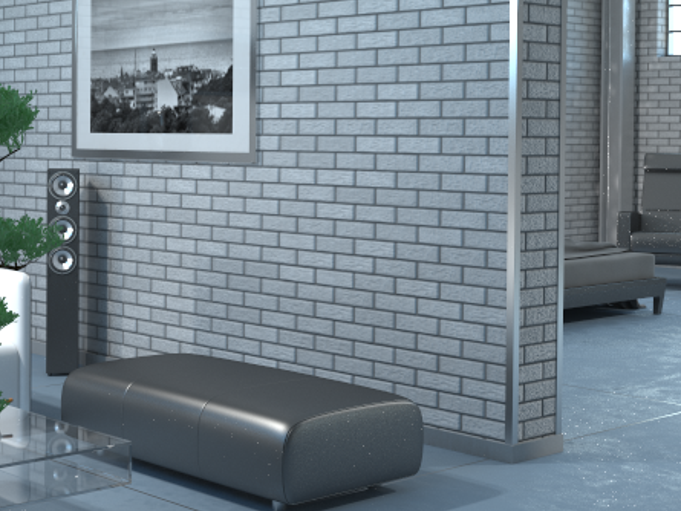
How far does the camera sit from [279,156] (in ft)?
19.8

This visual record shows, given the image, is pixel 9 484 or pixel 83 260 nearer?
pixel 9 484

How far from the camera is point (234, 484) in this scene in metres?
4.51

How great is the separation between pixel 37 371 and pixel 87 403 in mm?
2024

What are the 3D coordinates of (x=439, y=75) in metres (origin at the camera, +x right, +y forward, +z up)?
(0.39, 5.34, 0.71)

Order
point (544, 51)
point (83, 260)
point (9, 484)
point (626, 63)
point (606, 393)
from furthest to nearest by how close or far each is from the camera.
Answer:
point (626, 63) > point (83, 260) > point (606, 393) > point (544, 51) > point (9, 484)

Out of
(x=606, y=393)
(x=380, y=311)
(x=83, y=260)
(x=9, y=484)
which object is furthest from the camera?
(x=83, y=260)

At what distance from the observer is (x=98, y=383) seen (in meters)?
5.05

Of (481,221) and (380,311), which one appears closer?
(481,221)

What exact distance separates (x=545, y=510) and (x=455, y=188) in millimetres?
1346

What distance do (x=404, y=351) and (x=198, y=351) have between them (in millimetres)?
1340

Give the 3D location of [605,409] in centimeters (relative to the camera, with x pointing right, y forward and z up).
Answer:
(119, 626, -69)

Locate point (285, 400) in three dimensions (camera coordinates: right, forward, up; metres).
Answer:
(-0.19, 4.57, -0.48)

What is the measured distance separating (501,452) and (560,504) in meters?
0.59

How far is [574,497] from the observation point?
4731mm

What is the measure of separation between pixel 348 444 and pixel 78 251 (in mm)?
2845

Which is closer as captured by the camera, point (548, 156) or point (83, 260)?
point (548, 156)

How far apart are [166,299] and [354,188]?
1.42m

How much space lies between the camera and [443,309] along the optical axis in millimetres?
5399

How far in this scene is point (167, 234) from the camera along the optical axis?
664 cm

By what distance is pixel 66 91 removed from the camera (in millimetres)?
7204

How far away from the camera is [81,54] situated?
7.06 m

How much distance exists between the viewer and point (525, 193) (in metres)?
5.16
